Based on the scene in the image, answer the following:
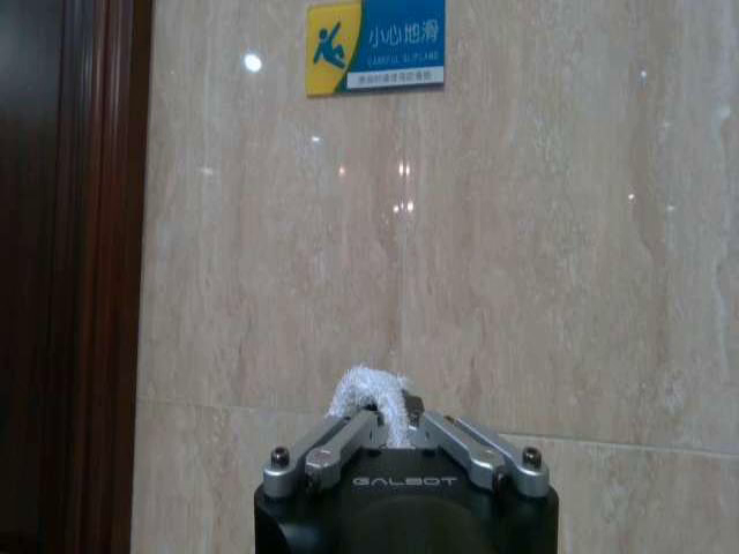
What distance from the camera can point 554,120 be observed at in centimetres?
29.9

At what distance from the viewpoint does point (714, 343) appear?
27.0 cm

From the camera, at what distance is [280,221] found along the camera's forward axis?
33.9cm

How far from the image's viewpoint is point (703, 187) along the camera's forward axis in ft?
0.905

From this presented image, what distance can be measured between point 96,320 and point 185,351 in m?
0.090

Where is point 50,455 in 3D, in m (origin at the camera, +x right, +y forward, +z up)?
(-0.333, 0.385, -0.130)

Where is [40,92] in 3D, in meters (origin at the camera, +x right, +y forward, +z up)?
(-0.414, 0.466, 0.181)

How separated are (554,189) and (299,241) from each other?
214mm

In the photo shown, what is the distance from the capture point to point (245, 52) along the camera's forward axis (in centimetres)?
35.7

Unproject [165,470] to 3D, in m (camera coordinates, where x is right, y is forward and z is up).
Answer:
(-0.191, 0.345, -0.127)

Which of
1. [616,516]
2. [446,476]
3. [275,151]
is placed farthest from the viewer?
[275,151]

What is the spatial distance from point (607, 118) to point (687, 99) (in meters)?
0.055

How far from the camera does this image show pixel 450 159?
31.3 centimetres

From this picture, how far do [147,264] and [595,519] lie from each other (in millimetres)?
418

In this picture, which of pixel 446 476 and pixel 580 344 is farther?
pixel 580 344

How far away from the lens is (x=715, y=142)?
0.276m

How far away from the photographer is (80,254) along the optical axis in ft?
1.258

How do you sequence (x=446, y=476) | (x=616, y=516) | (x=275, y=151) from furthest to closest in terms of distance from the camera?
(x=275, y=151)
(x=616, y=516)
(x=446, y=476)

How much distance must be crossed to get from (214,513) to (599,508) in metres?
0.316

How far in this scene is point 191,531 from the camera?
1.105 ft

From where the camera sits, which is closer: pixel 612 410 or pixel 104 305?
pixel 612 410

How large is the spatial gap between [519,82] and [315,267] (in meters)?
0.205

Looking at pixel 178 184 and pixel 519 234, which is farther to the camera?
pixel 178 184
